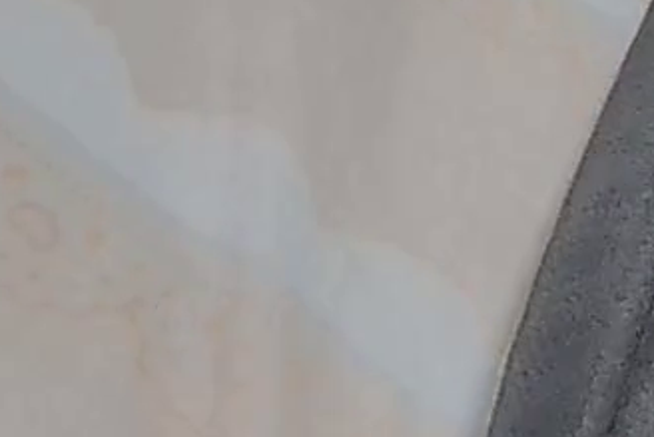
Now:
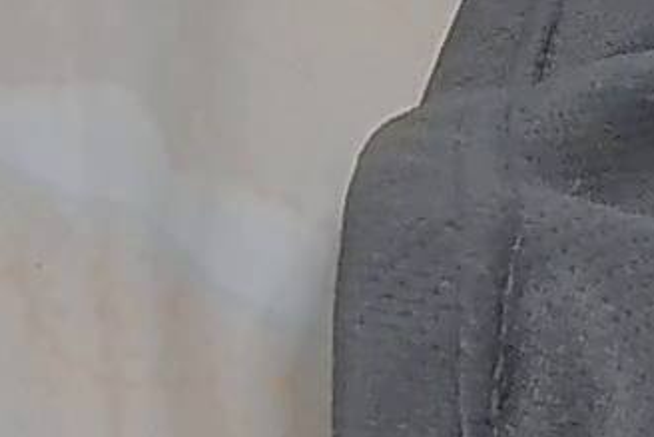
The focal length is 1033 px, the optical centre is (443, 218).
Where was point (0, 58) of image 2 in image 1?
[152, 78]
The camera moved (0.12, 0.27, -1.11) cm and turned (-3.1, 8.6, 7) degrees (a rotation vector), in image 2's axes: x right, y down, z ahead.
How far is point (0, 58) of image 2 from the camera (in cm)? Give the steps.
Same point in image 1: (152, 78)
Lens distortion: too large to triangulate
Estimated depth ≈ 13.0 cm
